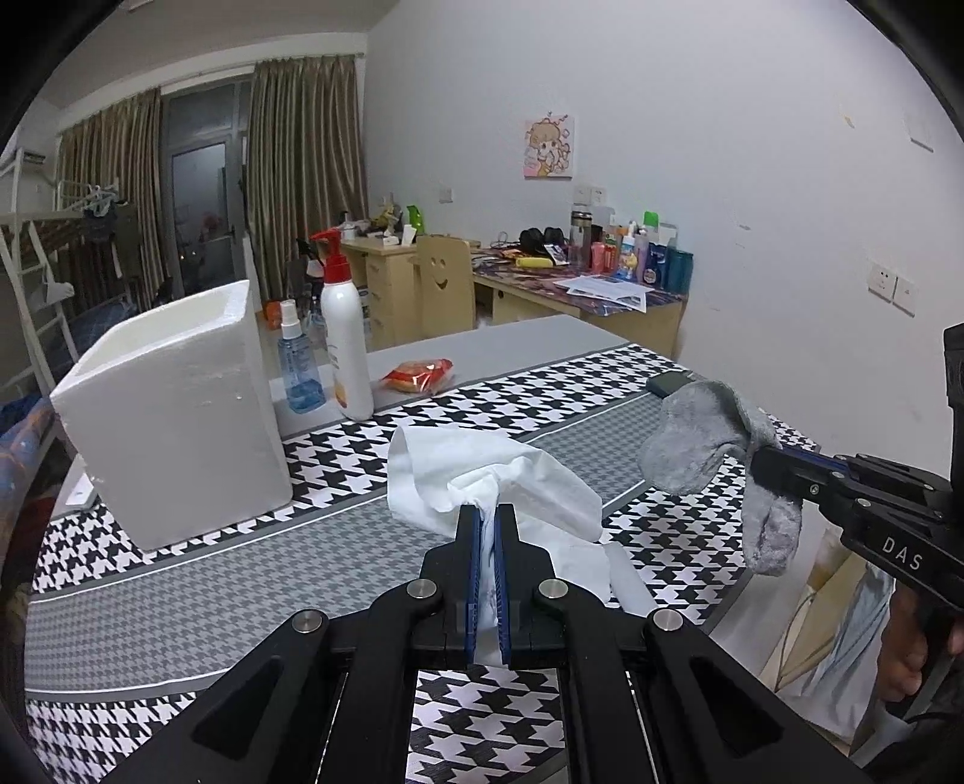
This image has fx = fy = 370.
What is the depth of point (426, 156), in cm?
207.5
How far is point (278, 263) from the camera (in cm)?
295.9
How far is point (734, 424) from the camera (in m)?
0.170
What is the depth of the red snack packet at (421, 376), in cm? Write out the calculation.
Actual span ≈ 8.0 cm
Edges: (382, 380), (447, 375)
Apparent span = sqrt((447 - 382)^2 + (380 - 375)^2) = 65 px
Depth = focal length * actual span / apparent span = 370 * 8.0 / 65 = 45.5 cm
